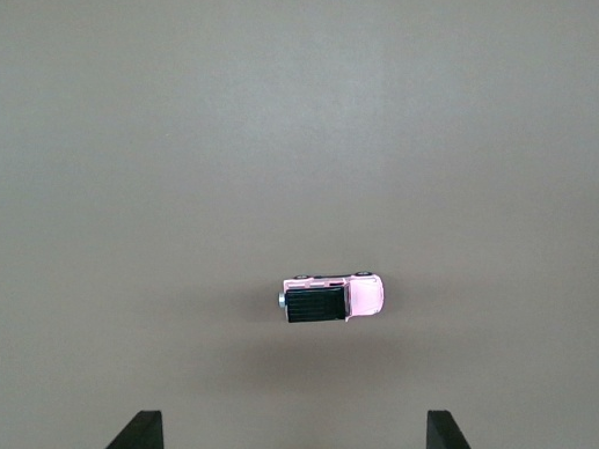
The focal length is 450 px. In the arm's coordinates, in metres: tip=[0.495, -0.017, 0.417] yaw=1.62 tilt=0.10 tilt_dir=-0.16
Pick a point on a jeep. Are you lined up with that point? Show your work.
Jeep: at (331, 299)
Where the gripper would land: (323, 238)
Error right in the image ≈ 0.011 m
Error up in the image ≈ -0.067 m
Image right, in the arm's axes = (cos(yaw), sin(yaw)) = (cos(1.62), sin(1.62)) = (-0.049, 0.999)
Image up, in the arm's axes = (-sin(yaw), cos(yaw)) = (-0.999, -0.049)
Move = error right * image right + error up * image up = 0.011 * (-0.049, 0.999) + (-0.067) * (-0.999, -0.049) = (0.066, 0.014) m
Goal = tip + move = (0.495, -0.017) + (0.066, 0.014) = (0.561, -0.003) m
Distance to move = sqrt(0.066^2 + 0.014^2) = 0.067 m
Lined up (within 0.02 m)? 0.067 >= 0.02, so no
